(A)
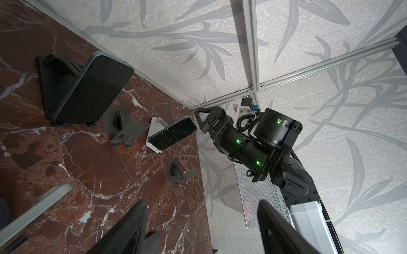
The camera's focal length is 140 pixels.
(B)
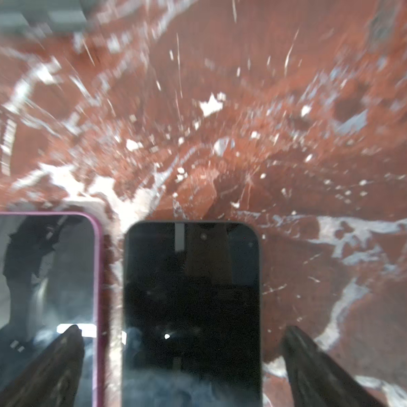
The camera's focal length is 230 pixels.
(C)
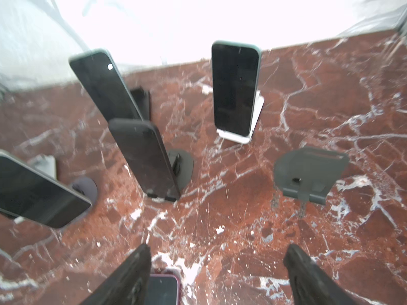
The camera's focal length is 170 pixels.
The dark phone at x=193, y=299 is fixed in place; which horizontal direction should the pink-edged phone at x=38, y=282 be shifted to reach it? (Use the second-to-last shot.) right
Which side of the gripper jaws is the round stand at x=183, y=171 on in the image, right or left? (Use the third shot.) left
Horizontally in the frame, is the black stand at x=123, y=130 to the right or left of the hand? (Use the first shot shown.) left
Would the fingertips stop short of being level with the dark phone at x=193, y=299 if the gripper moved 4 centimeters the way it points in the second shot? No
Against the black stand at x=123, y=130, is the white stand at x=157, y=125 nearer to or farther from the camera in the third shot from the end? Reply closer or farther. farther
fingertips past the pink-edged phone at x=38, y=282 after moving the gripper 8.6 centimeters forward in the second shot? Yes
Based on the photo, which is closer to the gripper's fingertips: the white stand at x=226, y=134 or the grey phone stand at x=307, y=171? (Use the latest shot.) grey phone stand
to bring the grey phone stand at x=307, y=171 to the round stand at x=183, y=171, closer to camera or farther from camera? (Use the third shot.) farther
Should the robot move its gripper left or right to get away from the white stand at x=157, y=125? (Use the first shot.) right
